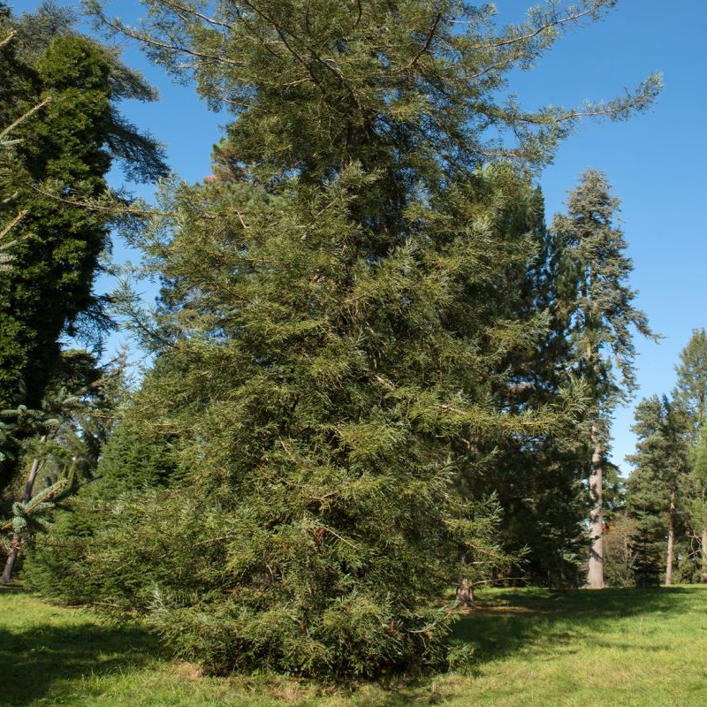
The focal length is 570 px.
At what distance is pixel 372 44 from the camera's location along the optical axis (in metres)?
7.74

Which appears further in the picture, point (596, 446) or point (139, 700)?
point (596, 446)

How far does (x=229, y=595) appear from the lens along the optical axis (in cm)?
655

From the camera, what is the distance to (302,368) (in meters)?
6.56

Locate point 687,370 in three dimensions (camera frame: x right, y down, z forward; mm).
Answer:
(22152, 1148, 38038)

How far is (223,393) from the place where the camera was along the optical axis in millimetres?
7108

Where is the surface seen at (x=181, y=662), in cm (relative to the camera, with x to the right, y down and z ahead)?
(-211, 380, 703)

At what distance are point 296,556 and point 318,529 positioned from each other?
17.6 inches

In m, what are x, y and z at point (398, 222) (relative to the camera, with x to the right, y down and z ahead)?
(0.67, -1.97, 8.58)

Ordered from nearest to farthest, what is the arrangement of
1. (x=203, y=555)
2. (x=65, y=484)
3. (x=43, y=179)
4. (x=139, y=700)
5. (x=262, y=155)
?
(x=65, y=484), (x=139, y=700), (x=203, y=555), (x=262, y=155), (x=43, y=179)

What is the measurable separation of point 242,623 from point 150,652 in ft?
9.04

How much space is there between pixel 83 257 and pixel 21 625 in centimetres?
756

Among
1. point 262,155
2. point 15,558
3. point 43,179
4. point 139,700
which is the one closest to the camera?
point 139,700

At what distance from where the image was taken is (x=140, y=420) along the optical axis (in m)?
7.12

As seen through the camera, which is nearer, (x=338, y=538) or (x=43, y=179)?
(x=338, y=538)

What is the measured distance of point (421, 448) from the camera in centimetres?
707

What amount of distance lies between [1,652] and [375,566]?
5.15m

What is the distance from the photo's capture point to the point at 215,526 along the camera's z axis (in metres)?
6.07

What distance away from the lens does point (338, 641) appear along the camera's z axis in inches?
231

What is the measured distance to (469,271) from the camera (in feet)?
24.5

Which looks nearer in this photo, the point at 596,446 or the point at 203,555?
the point at 203,555

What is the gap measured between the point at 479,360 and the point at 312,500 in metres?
2.99

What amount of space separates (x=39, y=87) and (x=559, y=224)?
69.1 feet
